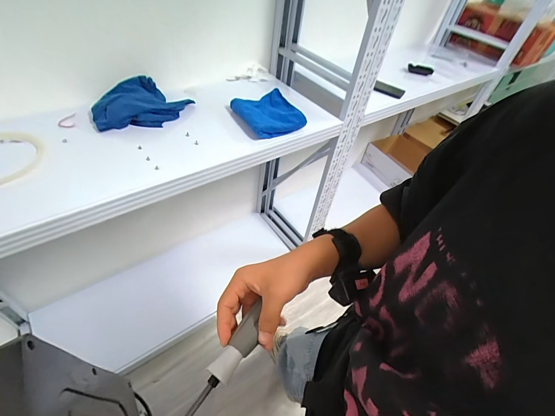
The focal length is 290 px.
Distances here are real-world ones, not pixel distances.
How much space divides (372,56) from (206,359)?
50.43 inches

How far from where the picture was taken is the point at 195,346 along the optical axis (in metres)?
1.255

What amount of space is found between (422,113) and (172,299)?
195.9 centimetres

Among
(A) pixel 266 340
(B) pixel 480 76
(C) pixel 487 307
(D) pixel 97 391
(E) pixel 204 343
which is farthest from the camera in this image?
(B) pixel 480 76

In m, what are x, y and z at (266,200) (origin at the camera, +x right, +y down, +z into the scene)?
(-0.062, -0.040, 1.588)

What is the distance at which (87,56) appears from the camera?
3.853ft

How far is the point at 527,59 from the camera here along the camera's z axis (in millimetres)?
1536

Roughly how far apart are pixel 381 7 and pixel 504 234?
28.09 inches

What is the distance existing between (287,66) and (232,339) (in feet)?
3.408

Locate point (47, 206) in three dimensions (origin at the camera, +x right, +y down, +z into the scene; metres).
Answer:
(-0.546, -0.003, 0.685)

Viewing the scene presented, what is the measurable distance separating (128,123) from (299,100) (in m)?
0.650

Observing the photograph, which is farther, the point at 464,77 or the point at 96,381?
the point at 464,77

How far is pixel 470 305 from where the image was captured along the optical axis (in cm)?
20.8

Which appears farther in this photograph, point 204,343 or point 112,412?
point 204,343

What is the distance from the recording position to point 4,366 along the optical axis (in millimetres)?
279

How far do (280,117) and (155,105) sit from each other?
1.106 feet

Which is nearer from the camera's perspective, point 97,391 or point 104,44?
point 97,391

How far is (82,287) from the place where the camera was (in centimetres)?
125.8

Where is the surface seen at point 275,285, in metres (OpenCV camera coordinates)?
(-0.003, 0.085, 0.319)

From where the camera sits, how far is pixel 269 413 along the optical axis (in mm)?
1119

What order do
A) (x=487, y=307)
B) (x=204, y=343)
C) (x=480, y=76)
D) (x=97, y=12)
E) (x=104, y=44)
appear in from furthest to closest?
(x=480, y=76), (x=204, y=343), (x=104, y=44), (x=97, y=12), (x=487, y=307)

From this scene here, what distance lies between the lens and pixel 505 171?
0.222 metres

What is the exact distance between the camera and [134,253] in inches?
53.89
